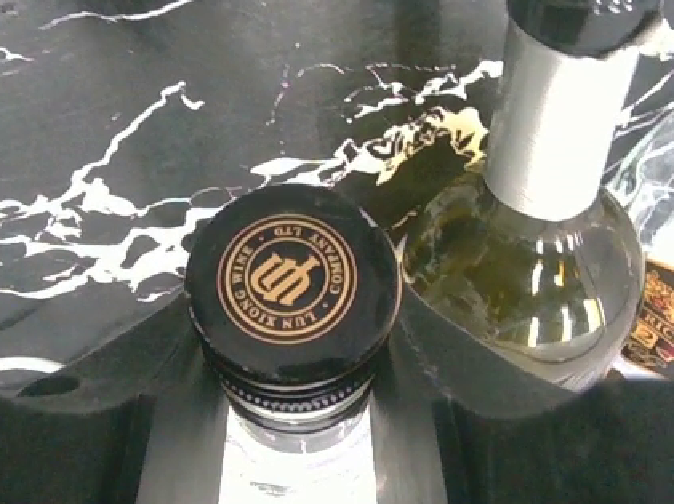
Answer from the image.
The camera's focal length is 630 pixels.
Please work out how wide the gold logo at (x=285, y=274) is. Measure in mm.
approx. 21 mm
